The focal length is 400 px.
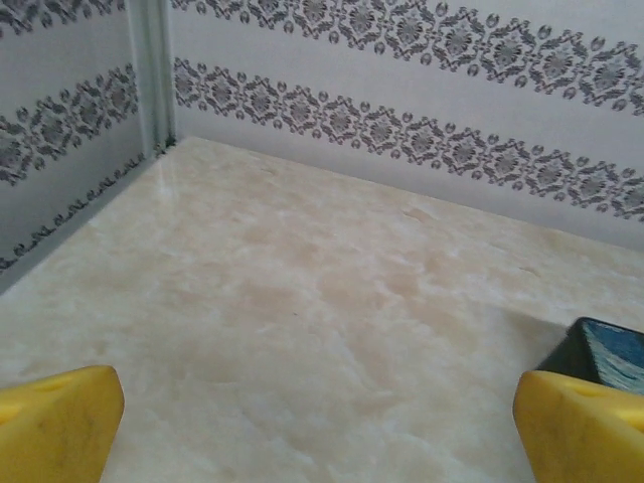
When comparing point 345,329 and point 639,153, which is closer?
point 345,329

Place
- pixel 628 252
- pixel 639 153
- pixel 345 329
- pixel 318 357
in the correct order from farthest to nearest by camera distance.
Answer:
pixel 628 252, pixel 639 153, pixel 345 329, pixel 318 357

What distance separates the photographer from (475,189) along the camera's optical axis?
0.58m

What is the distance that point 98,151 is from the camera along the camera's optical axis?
0.52m

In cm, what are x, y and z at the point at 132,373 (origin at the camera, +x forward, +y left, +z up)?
(30.9, 14.4, -10.2)

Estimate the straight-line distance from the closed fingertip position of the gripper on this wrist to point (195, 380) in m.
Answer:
0.25

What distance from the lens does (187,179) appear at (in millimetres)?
523

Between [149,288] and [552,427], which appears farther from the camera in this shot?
[149,288]

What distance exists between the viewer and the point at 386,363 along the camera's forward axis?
1.160 feet

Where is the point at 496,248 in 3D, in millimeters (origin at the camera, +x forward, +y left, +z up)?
(513, -236, -4)

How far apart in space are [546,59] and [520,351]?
13.47 inches

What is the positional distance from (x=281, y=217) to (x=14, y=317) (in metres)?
0.28

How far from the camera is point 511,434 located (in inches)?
12.63

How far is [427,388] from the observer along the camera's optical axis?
34.1cm

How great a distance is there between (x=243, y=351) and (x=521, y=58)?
461mm

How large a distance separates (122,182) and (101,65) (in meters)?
0.15

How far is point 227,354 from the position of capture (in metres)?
0.34

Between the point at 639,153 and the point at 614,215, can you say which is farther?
the point at 614,215

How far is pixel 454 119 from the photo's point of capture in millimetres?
529

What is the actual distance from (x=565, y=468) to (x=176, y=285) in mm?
358

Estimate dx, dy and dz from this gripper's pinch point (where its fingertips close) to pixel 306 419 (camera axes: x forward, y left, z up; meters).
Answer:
(0.210, 0.008, -0.100)

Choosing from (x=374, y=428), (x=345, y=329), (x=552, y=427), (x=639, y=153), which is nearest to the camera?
(x=552, y=427)

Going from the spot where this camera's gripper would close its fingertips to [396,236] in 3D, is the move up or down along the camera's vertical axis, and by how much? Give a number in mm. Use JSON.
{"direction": "up", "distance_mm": 44}

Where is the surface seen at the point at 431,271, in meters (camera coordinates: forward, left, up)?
(0.458, -0.134, -0.030)

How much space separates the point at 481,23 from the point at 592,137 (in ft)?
0.68

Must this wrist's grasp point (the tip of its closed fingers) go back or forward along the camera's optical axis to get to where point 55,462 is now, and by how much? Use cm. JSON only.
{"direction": "back", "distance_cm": 2.1}

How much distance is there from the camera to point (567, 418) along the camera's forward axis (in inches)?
3.01
